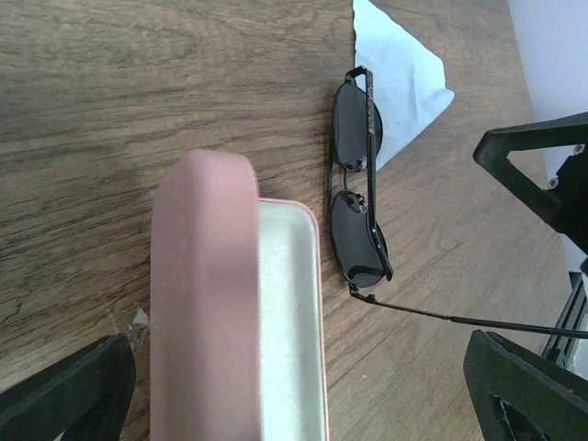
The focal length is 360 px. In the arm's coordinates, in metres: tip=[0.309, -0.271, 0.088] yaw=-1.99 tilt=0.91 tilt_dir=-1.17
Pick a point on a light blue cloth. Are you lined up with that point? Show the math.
Light blue cloth: at (411, 96)
Spot straight below the gripper: (178, 331)
Gap right in the picture ≈ 0.189 m
Gap up in the picture ≈ 0.176 m
Picture right, in the arm's axes = (cos(yaw), sin(yaw)) = (cos(-1.99), sin(-1.99)) = (-0.407, -0.913)
Picture up, in the arm's axes = (-sin(yaw), cos(yaw)) = (0.913, -0.407)
Move = gap right * picture right + gap up * picture up = 0.189 * (-0.407, -0.913) + 0.176 * (0.913, -0.407) = (0.084, -0.244) m
Target = tip + move = (0.309, -0.271) + (0.084, -0.244) = (0.393, -0.515) m
Distance to move = sqrt(0.084^2 + (-0.244)^2) = 0.258 m
Lined up (within 0.02 m)? 0.258 >= 0.02, so no
